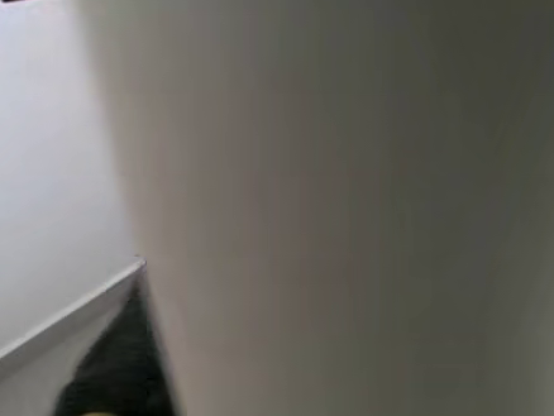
> Quick check: how far is the leg at (x=371, y=225) from pixel (x=444, y=122)?
1.2 cm
> How far is the leg at (x=371, y=225) from where the picture was taken?
4.8 cm
> In the actual world, pixel (x=334, y=128) is how far from pixel (x=516, y=219)?
1.8 cm
> Find the distance between pixel (x=165, y=42) and pixel (x=149, y=129).
1.0 cm
